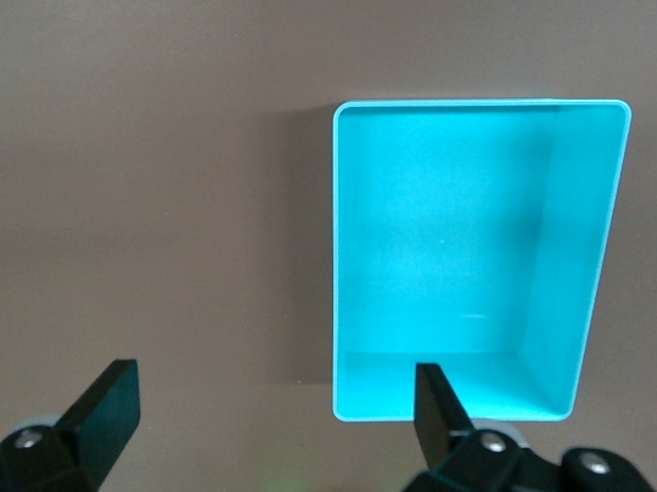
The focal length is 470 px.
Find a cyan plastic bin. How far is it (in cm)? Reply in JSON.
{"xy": [472, 205], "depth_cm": 51.1}
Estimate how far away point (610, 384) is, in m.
0.575
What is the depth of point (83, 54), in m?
0.471
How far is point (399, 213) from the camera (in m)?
0.515
